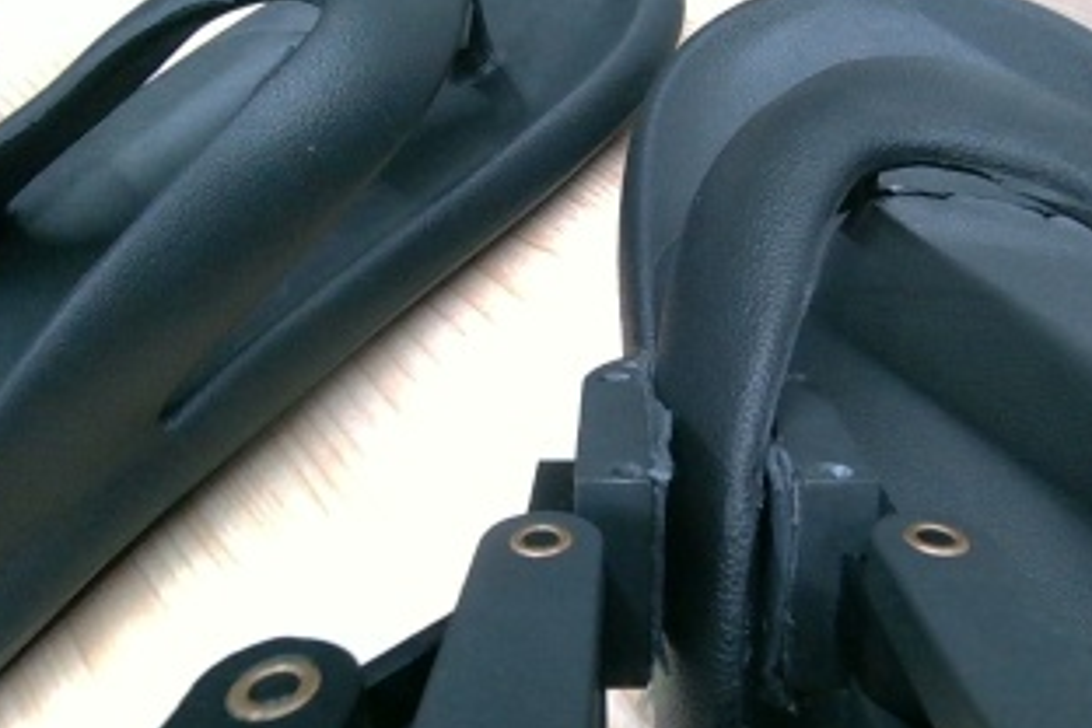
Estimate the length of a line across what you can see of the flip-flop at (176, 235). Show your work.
Actual size ≈ 8.1 cm
Edges: (50, 90), (307, 386)
Size in the image = √((307 - 50)² + (386 - 90)²) = 392 px
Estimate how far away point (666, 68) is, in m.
0.179
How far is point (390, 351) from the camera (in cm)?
17.8
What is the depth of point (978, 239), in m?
0.137
